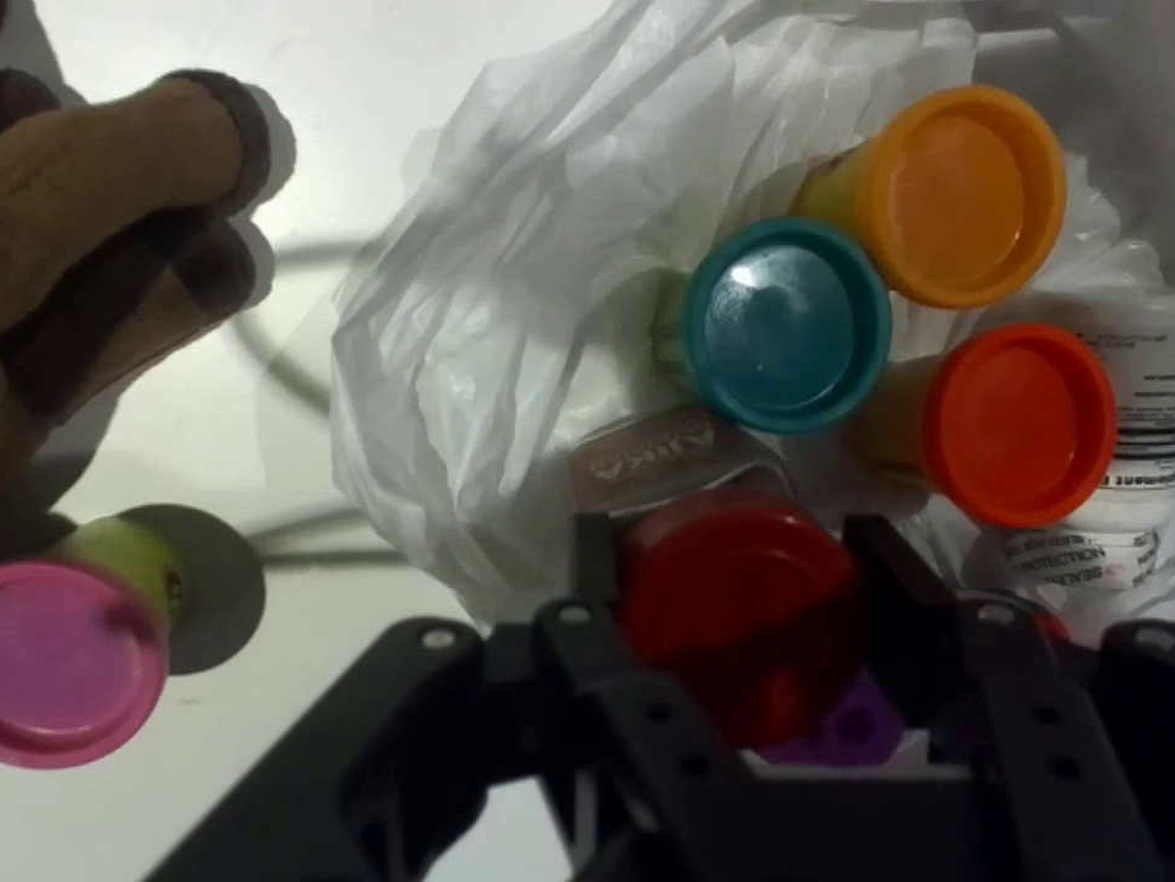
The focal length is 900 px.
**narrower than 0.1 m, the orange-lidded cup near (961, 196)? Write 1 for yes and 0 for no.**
1

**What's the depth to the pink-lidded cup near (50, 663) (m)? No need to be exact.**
0.21

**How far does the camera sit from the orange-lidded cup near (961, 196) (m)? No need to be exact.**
0.22

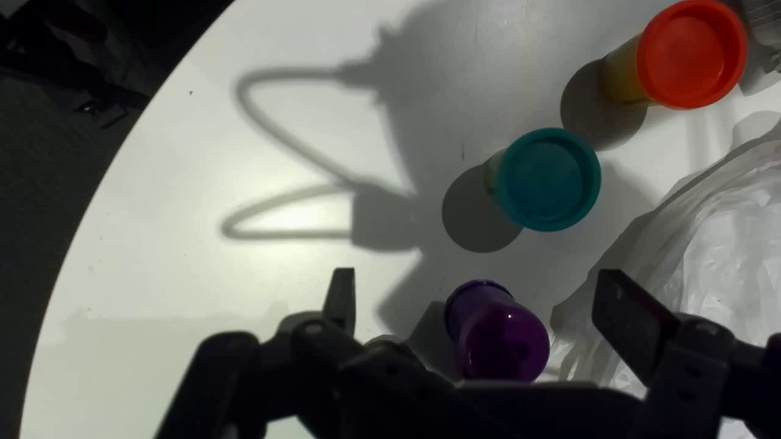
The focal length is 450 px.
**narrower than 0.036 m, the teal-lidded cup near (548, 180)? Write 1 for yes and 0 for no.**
0

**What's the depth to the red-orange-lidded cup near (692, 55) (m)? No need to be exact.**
0.22

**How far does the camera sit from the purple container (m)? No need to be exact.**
0.22

